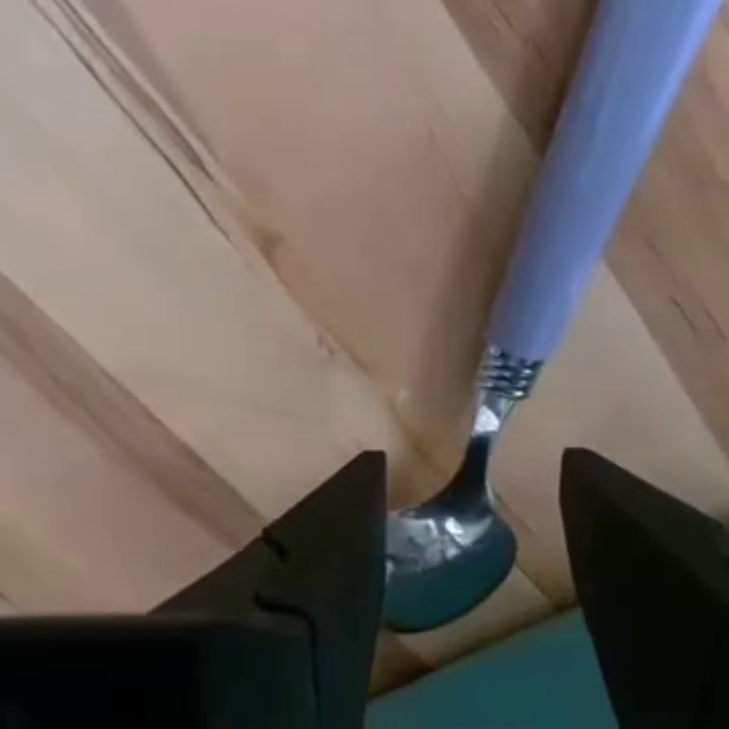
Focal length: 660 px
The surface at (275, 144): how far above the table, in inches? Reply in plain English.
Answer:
It's 0.0 in up.
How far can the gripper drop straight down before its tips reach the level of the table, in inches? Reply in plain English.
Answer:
I'd estimate 1.0 in.
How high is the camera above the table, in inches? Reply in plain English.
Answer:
It's 4.5 in up.
